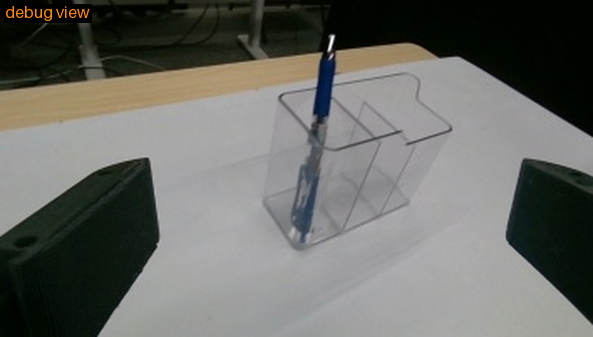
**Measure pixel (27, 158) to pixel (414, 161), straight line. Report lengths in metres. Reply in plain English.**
About 0.306m.

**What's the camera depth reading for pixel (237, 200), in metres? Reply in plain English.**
0.300m, roughly.

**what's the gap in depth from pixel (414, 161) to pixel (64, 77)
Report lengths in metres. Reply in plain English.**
Something like 1.186m.

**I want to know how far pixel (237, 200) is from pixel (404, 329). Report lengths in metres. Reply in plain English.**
I'd say 0.158m.

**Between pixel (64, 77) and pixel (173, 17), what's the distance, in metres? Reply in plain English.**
~0.742m

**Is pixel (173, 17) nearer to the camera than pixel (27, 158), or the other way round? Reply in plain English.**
Pixel (27, 158) is nearer the lens.

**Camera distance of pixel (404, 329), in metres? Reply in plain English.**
Looks like 0.240m.

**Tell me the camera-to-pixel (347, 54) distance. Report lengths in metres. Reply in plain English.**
I'd estimate 0.576m.

